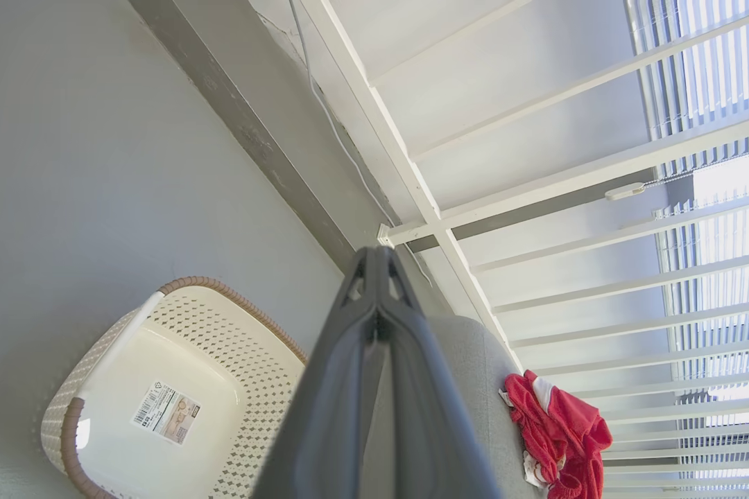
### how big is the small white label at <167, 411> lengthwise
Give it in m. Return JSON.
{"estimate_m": 0.077}

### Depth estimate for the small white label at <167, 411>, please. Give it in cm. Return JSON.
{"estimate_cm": 44.2}

